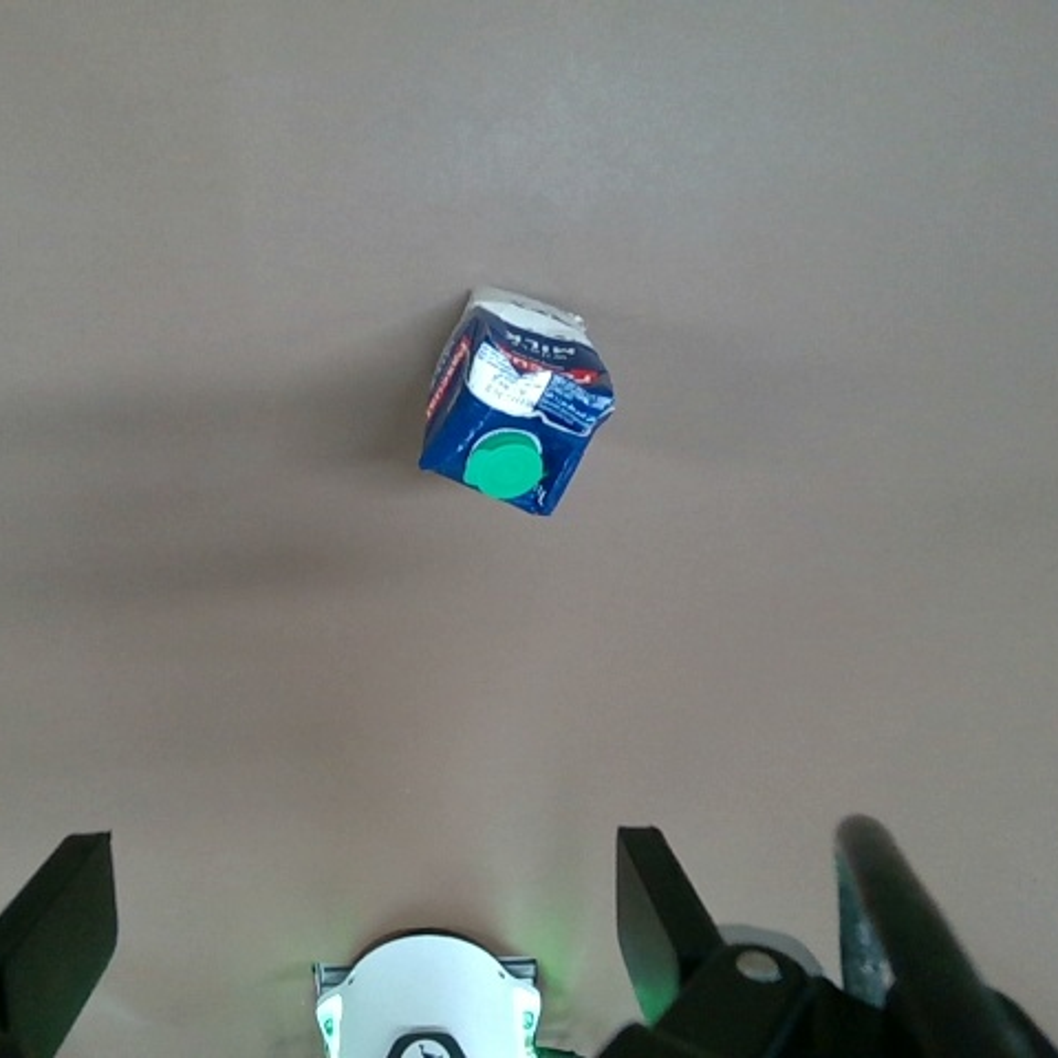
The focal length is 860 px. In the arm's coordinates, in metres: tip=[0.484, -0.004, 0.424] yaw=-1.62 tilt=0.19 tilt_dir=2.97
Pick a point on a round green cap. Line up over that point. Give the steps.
Round green cap: at (501, 468)
Going straight down, the gripper lands at: (413, 430)
Gap right in the image ≈ 0.043 m
Gap up in the image ≈ 0.021 m (measured in the arm's xy plane; from this camera angle, the point appears below the landing spot)
Image right, in the arm's axes = (cos(yaw), sin(yaw)) = (cos(-1.62), sin(-1.62)) = (-0.049, -0.999)
Image up, in the arm's axes = (-sin(yaw), cos(yaw)) = (0.999, -0.049)
Move = gap right × image right + gap up × image up = 0.043 × (-0.049, -0.999) + 0.021 × (0.999, -0.049) = (0.019, -0.044) m
Target = tip + move = (0.484, -0.004) + (0.019, -0.044) = (0.503, -0.048) m
Length of the move = √(0.019² + (-0.044)²) = 0.048 m
Lined up before moving (within 0.02 m)? 0.048 ≥ 0.02, so no
